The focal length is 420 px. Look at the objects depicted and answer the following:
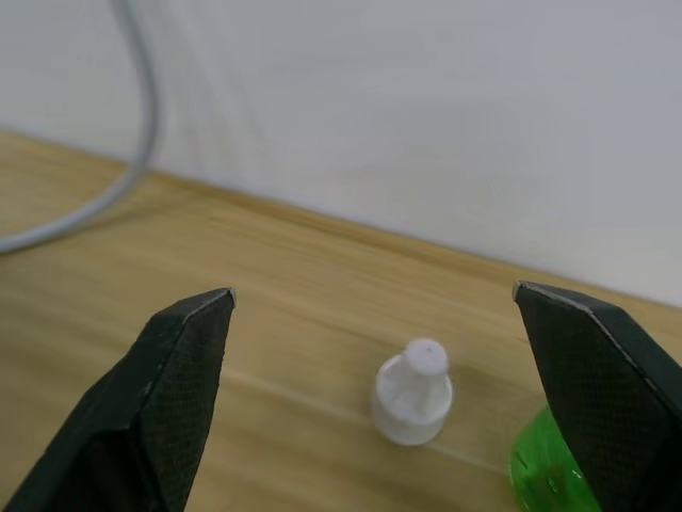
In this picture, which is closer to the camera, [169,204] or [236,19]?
[236,19]

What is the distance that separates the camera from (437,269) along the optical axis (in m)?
0.213

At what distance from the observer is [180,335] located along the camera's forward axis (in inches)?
2.81

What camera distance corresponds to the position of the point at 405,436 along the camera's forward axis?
142 mm

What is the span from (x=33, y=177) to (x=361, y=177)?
186 mm

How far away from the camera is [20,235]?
0.637ft

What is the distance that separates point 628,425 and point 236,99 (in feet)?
0.629

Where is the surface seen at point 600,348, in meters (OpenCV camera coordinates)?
(0.044, 0.015, 0.071)

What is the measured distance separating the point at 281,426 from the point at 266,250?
95mm

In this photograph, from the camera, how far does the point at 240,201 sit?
9.24 inches

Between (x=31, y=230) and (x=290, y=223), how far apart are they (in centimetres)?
12.5

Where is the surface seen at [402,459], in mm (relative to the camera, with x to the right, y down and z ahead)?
(21, 70, 145)

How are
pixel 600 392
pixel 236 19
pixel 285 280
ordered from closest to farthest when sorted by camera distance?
pixel 600 392 < pixel 236 19 < pixel 285 280

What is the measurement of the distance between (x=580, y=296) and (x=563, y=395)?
20 mm

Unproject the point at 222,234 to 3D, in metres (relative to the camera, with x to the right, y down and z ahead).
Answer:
(-0.063, -0.013, 0.218)

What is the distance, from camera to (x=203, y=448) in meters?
0.081

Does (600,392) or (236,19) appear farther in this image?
(236,19)

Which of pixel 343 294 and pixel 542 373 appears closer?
pixel 542 373

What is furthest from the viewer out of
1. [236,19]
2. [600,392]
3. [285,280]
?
[285,280]

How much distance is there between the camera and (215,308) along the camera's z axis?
9.0 cm

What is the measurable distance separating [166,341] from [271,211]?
0.167 meters

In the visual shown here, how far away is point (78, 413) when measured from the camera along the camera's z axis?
5.9cm

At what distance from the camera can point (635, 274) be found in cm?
19.2
